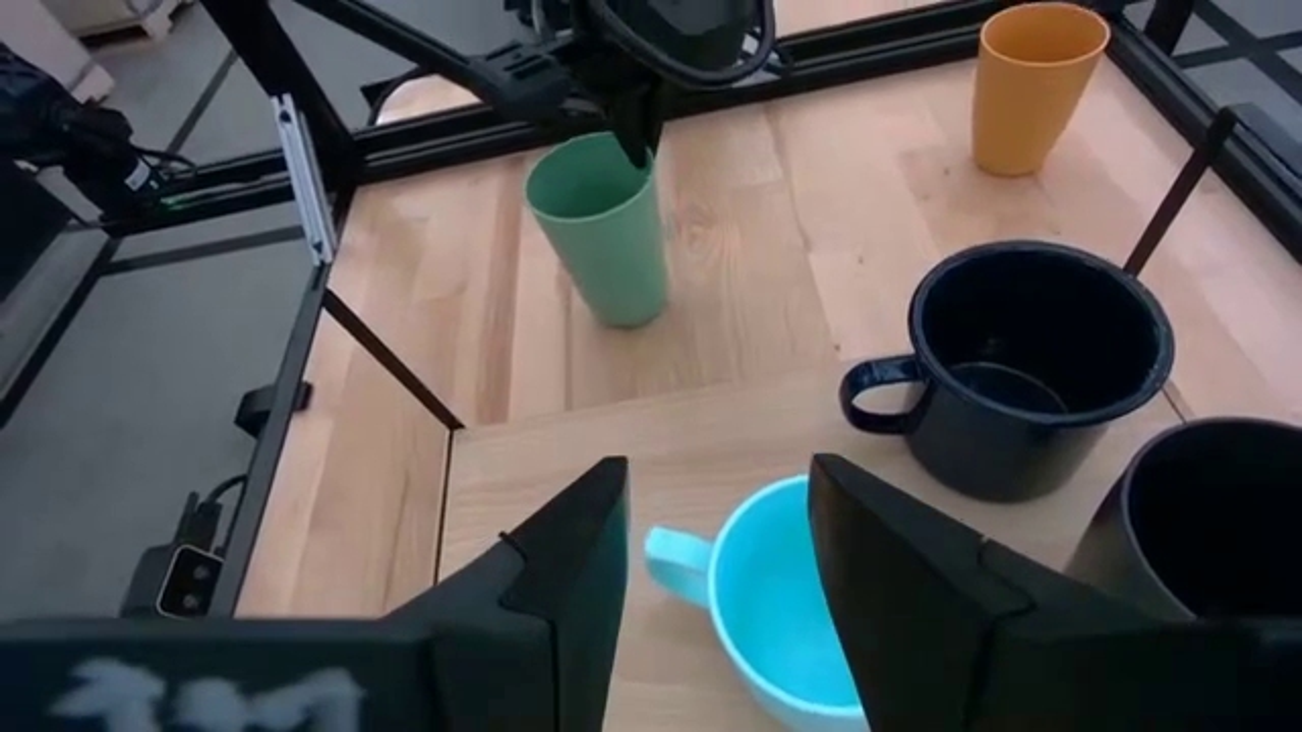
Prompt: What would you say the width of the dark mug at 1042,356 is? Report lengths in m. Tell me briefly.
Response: Around 0.094 m, I'd say.

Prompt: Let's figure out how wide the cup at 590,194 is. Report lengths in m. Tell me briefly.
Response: My estimate is 0.073 m.

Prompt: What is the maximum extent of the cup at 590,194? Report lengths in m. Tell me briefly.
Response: Looks like 0.134 m.

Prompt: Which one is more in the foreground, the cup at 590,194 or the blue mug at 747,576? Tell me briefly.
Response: The blue mug is nearer.

